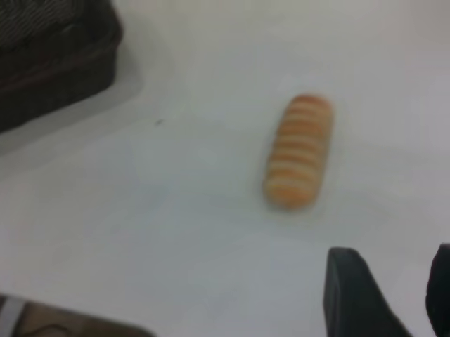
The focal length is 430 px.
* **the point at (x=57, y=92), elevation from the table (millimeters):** 29
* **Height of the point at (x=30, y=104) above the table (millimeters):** 27
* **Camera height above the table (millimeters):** 439
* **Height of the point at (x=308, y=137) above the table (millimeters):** 42
